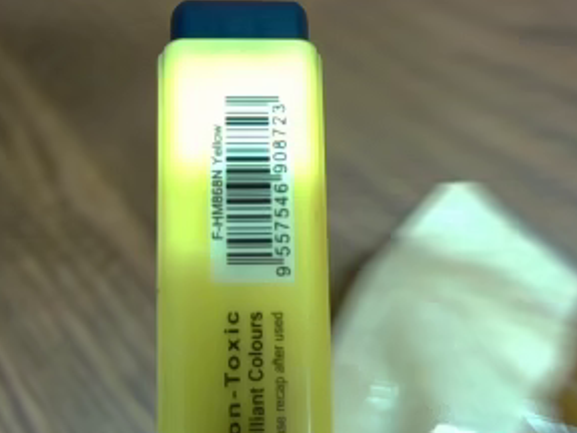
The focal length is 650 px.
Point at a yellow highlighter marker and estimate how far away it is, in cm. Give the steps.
Location: (247, 431)
Edges: (159, 284), (327, 284)
Apparent size = 327 - 159 = 168 px
Real size ≈ 2.3 cm
Distance from the camera = focal length × real size / apparent size = 650 × 2.3 / 168 = 8.9 cm
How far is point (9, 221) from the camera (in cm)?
17.0
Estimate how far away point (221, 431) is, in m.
0.083
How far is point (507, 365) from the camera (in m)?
0.156
